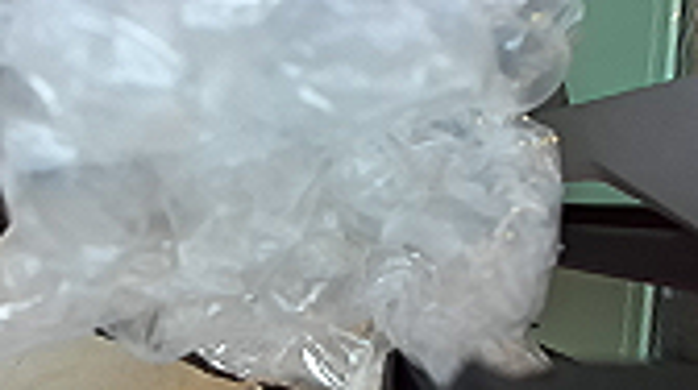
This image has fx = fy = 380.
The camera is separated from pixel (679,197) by 7 in.
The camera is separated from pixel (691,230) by 7 in.
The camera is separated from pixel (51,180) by 5 in.
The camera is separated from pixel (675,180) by 7 in.
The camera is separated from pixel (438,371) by 4 in.
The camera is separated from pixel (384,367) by 4 in.
